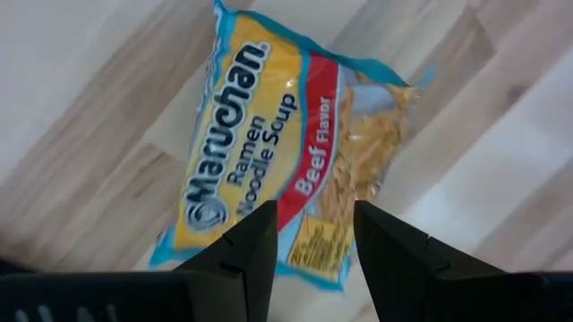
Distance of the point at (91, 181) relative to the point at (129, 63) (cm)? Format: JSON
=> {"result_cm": 6.7}
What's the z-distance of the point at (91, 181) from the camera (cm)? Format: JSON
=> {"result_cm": 15.6}
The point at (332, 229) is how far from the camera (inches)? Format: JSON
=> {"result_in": 6.3}
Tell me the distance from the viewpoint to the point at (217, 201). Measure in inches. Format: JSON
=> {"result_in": 5.6}
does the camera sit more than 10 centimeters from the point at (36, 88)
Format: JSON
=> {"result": true}
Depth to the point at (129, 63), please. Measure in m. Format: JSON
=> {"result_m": 0.142}
